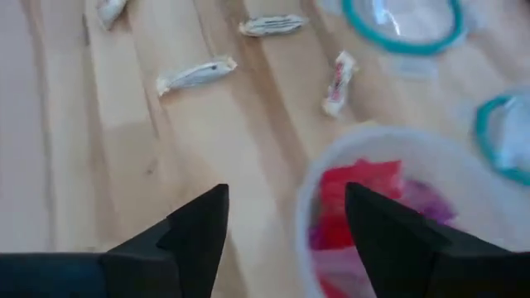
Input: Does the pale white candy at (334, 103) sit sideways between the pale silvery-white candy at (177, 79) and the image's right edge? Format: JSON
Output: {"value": "yes"}
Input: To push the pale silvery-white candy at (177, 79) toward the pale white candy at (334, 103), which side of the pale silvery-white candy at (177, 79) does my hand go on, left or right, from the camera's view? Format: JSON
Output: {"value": "left"}
